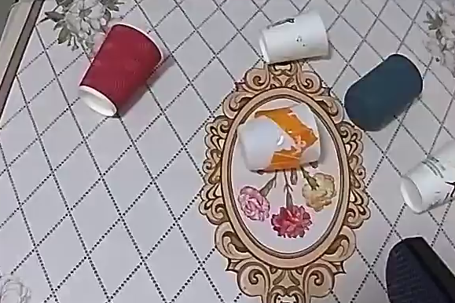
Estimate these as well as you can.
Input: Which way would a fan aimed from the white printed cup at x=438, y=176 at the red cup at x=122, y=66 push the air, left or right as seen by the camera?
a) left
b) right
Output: a)
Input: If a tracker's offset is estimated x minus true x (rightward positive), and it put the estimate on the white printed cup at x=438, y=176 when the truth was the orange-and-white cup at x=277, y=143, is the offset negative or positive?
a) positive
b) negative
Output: a)
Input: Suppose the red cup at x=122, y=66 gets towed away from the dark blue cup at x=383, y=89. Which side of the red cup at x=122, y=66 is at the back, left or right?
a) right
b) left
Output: a)
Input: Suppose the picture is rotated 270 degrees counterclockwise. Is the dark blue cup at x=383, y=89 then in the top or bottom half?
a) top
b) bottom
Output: b)
